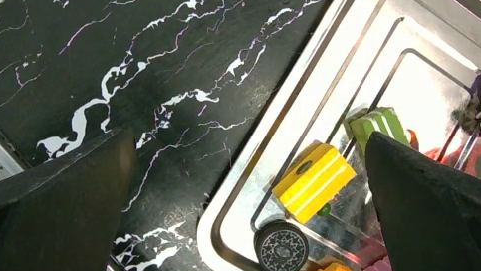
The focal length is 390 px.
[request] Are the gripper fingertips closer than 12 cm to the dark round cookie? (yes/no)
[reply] No.
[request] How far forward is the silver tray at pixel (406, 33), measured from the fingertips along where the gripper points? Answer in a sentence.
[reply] Moving straight along its axis, the tool tip reaches the level of the silver tray after 20.0 cm.
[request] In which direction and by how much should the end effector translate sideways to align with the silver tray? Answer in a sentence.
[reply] The side offset from the fingertips to the silver tray works out to 14.7 cm right.
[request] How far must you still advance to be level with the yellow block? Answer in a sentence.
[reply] Looking down the gripper's axis, the fingertips are behind the yellow block by 6.9 cm.
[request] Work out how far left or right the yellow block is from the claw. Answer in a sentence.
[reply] Taken left-right from the claw, the yellow block is located 5.1 cm right.
